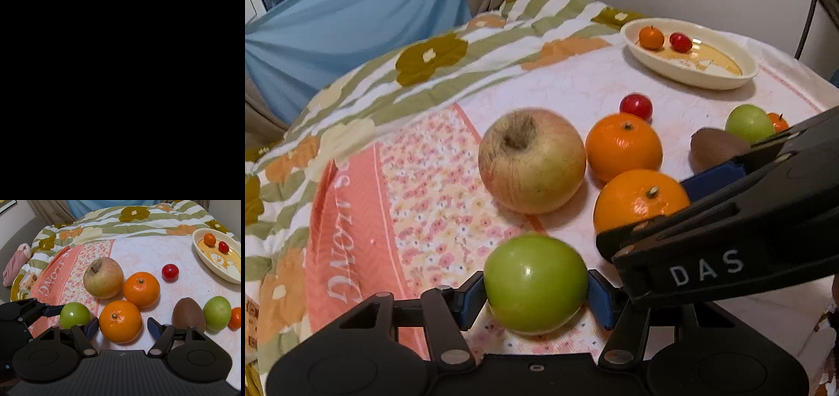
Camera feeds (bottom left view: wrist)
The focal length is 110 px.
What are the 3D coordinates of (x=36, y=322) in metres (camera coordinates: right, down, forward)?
(-0.188, 0.062, 0.188)

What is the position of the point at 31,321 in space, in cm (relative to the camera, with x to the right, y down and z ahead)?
(-12.6, 3.8, 11.4)

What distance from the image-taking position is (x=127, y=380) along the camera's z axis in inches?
1.47

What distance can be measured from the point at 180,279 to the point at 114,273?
5.10 inches

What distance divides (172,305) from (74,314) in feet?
0.515

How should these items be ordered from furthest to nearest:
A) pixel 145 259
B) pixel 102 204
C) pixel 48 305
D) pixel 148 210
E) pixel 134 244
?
pixel 102 204
pixel 148 210
pixel 134 244
pixel 145 259
pixel 48 305

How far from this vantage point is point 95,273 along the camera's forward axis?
173 millimetres

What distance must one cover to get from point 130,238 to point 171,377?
343mm

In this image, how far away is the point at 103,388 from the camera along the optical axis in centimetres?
3.2

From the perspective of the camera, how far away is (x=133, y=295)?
0.540 ft

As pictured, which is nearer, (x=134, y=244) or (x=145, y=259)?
(x=145, y=259)

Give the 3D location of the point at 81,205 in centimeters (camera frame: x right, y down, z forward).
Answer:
(-55.2, -117.8, 108.6)

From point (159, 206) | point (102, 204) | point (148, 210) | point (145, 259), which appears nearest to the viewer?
point (145, 259)

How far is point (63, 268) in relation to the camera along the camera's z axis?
0.977ft

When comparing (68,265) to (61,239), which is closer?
(68,265)

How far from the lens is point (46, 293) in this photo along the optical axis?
0.232 meters

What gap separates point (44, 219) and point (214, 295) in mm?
1846

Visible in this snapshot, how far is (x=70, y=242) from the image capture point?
0.788 metres

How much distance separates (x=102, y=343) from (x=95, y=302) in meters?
0.082

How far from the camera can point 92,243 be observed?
1.150 ft

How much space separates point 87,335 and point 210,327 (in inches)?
6.57

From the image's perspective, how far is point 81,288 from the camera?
0.807 feet
